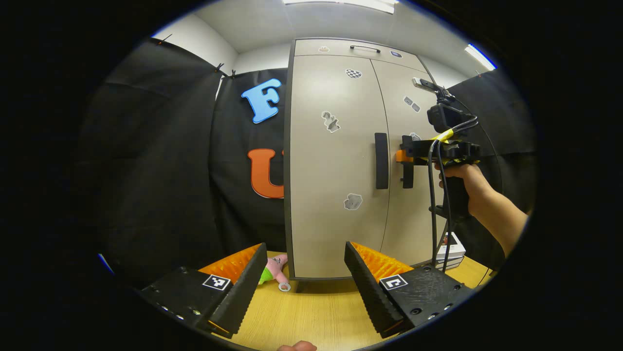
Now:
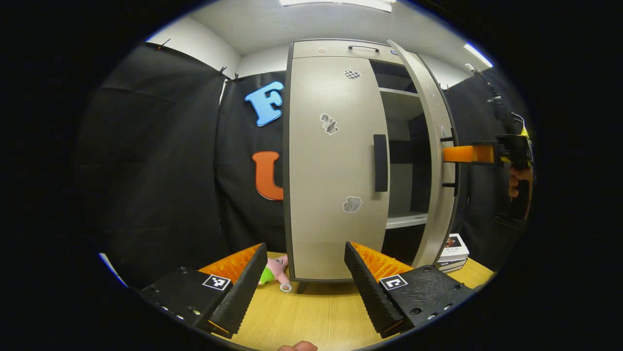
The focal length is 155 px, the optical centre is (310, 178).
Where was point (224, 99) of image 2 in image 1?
[220, 95]
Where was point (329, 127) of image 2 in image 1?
[331, 125]
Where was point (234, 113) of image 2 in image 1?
[230, 110]
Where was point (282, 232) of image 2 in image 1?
[281, 231]
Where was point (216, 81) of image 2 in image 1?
[213, 77]
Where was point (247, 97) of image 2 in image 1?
[244, 94]
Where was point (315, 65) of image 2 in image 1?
[317, 63]
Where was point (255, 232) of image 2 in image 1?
[251, 231]
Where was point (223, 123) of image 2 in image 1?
[218, 119]
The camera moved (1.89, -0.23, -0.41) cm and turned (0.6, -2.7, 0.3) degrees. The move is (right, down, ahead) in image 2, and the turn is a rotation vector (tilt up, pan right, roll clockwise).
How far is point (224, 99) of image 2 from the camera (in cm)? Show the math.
In image 1: (220, 95)
Lens distortion: too large to triangulate
Estimated depth ≈ 74.7 cm
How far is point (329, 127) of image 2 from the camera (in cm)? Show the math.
In image 1: (331, 125)
Lens distortion: too large to triangulate
Estimated depth ≈ 34.6 cm
